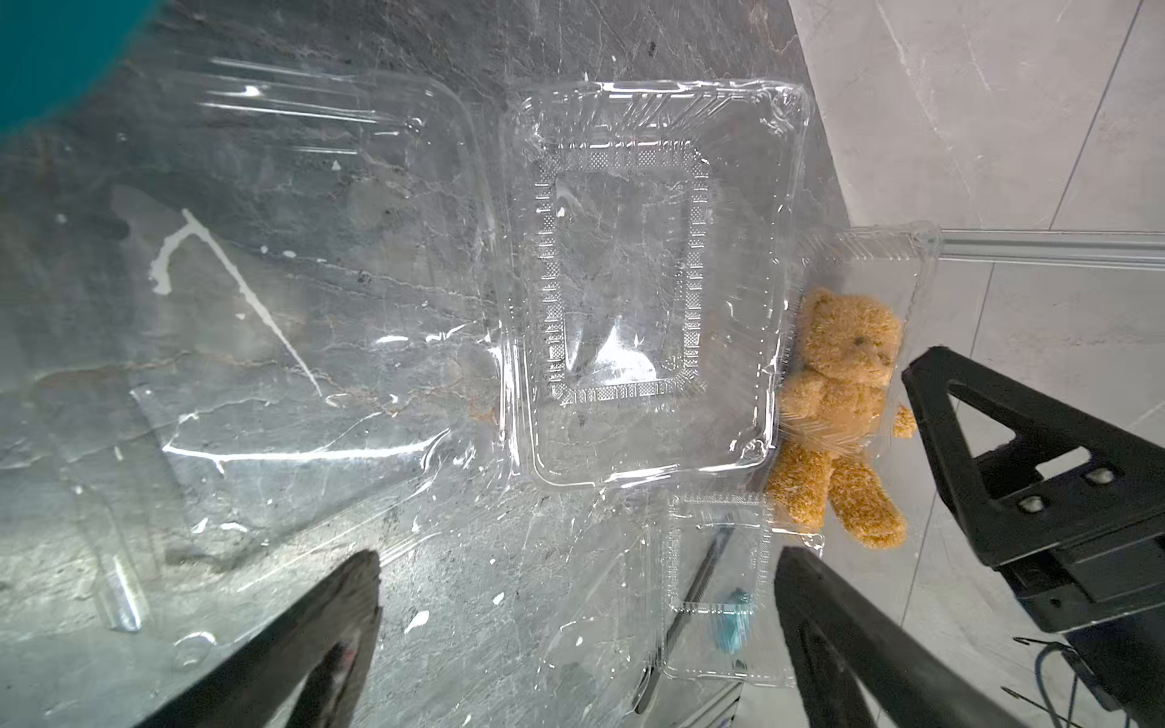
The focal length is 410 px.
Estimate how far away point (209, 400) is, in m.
0.138
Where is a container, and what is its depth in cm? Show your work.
Pixel: (653, 173)
Endpoints: (656, 82), (660, 480)
Size in pixels = √((660 - 656)² + (480 - 82)²) = 398 px
True size ≈ 29.0 cm
Distance = focal length · true size / size in pixels = 410 · 29.0 / 398 = 29.9 cm
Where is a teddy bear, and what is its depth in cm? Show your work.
Pixel: (851, 332)
Endpoints: (836, 514), (868, 296)
Size in pixels = √((868 - 836)² + (514 - 296)²) = 220 px
True size ≈ 27.2 cm
Distance = focal length · true size / size in pixels = 410 · 27.2 / 220 = 50.7 cm
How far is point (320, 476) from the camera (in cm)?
16.6
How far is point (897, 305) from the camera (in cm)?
68.2
